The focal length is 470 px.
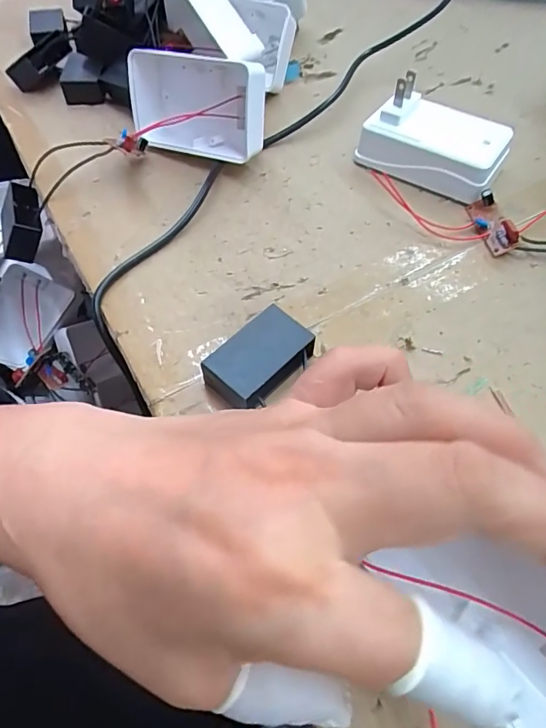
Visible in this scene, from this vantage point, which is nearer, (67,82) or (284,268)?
(284,268)

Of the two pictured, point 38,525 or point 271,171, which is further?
point 271,171

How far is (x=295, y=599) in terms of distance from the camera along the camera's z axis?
9.6 centimetres

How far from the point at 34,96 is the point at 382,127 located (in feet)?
0.924

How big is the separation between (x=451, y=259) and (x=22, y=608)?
0.402m

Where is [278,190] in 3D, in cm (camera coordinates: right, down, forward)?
(0.3, -11.5, 30.9)

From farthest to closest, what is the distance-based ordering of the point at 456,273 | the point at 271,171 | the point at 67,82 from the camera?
the point at 67,82 → the point at 271,171 → the point at 456,273

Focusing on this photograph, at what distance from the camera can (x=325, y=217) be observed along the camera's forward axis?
0.970 feet

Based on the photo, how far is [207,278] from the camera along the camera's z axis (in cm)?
26.1

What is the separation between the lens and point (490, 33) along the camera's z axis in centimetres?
43.7

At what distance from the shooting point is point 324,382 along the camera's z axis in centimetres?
14.3

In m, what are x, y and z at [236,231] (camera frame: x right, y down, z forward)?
(-0.022, -0.080, 0.284)

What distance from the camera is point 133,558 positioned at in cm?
10.7

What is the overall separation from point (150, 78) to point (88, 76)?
77 millimetres

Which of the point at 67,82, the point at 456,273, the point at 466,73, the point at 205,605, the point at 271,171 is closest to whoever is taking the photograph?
the point at 205,605

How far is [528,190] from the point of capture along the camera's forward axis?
1.025 feet

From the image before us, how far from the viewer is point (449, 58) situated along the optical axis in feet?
1.370

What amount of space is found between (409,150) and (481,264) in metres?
0.089

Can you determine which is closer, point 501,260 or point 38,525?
point 38,525

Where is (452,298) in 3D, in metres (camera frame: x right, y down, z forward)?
(0.097, -0.036, 0.255)

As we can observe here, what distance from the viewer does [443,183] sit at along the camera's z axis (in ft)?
0.973

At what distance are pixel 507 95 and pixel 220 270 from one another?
29.1 centimetres

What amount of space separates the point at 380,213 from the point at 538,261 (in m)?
0.096
